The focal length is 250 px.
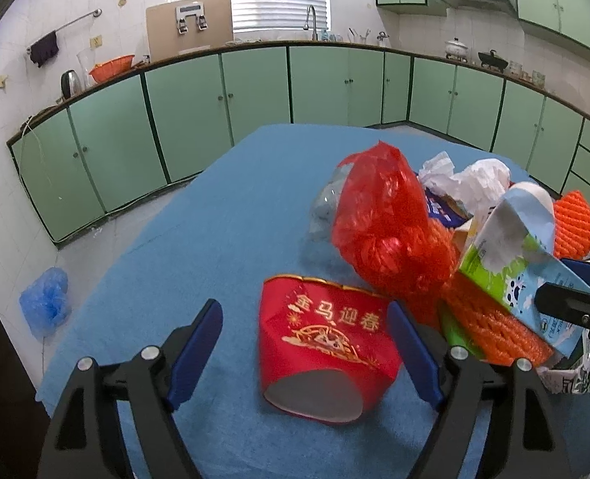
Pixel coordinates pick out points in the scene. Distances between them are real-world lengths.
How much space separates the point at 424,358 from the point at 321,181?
10.17 inches

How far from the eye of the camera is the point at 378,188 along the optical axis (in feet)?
0.410

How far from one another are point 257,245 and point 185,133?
1.311m

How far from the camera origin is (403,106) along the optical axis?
2.040 metres

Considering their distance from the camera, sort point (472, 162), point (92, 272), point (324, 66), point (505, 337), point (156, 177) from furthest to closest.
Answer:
1. point (324, 66)
2. point (156, 177)
3. point (92, 272)
4. point (472, 162)
5. point (505, 337)

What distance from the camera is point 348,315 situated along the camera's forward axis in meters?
0.143

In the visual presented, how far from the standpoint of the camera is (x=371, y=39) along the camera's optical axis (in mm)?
1921

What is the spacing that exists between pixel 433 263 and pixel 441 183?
134 mm

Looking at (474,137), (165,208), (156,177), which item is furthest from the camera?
(474,137)

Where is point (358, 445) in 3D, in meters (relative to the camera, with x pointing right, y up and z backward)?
(0.033, -0.114, -0.101)

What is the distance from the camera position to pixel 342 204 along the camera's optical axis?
6.17 inches

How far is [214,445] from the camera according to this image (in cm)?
10.4

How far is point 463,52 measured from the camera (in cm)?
144.8

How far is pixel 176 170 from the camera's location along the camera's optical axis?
132.4cm

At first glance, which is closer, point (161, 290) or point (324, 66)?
point (161, 290)

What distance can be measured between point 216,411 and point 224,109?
148.7cm

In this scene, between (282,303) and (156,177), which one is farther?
(156,177)

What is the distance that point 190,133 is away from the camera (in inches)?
49.35

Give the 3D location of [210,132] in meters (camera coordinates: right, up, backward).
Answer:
(-0.496, 0.619, -1.319)

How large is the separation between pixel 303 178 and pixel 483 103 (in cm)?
213.8

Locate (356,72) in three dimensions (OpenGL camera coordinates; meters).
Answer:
(0.445, 1.254, -1.555)

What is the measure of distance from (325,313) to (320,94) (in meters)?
1.738

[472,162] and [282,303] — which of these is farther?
[472,162]
